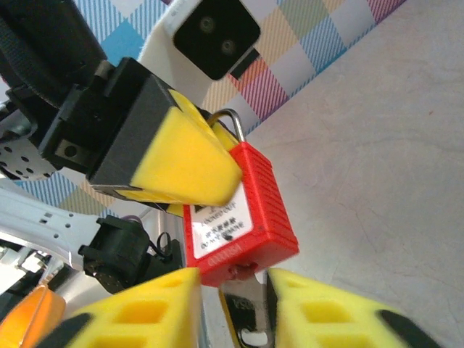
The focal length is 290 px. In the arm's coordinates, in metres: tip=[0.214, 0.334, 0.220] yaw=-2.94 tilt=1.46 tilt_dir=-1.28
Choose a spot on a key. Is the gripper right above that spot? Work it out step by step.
Key: pixel (250, 307)
Going straight down, the gripper lands at: (241, 289)
Gap right in the image ≈ 0.000 m
Gap up in the image ≈ -0.004 m
Image right, in the arm's axes = (cos(yaw), sin(yaw)) = (cos(-2.94), sin(-2.94)) = (-0.980, -0.200)
Image up, in the arm's axes = (-sin(yaw), cos(yaw)) = (0.200, -0.980)
Move = gap right × image right + gap up × image up = 0.000 × (-0.980, -0.200) + (-0.004) × (0.200, -0.980) = (-0.001, 0.004) m
Goal = tip + move = (0.214, 0.334) + (-0.001, 0.004) = (0.213, 0.338) m
Distance to move = √((-0.001)² + 0.004²) = 0.004 m
Lined up (within 0.02 m)? 0.004 < 0.02, so yes
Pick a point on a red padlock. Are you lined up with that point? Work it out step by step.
Red padlock: pixel (243, 200)
Going straight down, the gripper lands at: (241, 289)
Gap right in the image ≈ 0.014 m
Gap up in the image ≈ 0.022 m
Image right, in the arm's axes = (cos(yaw), sin(yaw)) = (cos(-2.94), sin(-2.94)) = (-0.980, -0.200)
Image up, in the arm's axes = (-sin(yaw), cos(yaw)) = (0.200, -0.980)
Move = gap right × image right + gap up × image up = 0.014 × (-0.980, -0.200) + 0.022 × (0.200, -0.980) = (-0.009, -0.024) m
Goal = tip + move = (0.214, 0.334) + (-0.009, -0.024) = (0.205, 0.310) m
Distance to move = √((-0.009)² + (-0.024)²) = 0.026 m
Lined up (within 0.02 m)? 0.026 ≥ 0.02, so no
